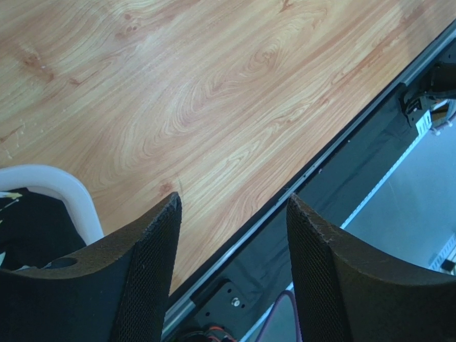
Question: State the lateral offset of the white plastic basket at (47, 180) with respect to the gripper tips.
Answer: 11.6 cm to the left

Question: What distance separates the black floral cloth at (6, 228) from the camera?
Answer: Approximately 17.3 cm

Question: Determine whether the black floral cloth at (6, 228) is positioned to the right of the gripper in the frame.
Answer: No

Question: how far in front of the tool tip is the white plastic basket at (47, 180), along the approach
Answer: Approximately 4.0 cm

